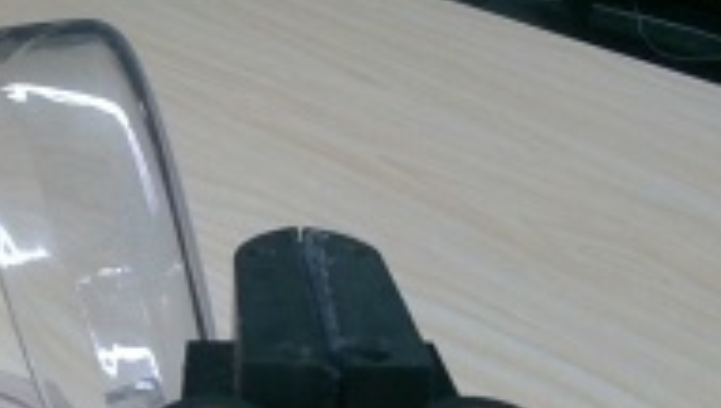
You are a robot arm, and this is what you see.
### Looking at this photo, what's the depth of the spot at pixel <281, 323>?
0.087 meters

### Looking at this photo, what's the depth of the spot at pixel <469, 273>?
0.341 meters

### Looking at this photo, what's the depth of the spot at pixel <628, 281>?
0.347 meters

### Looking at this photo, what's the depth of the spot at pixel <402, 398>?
0.080 meters

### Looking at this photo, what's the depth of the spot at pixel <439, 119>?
0.429 meters

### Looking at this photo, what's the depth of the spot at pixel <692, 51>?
1.848 meters

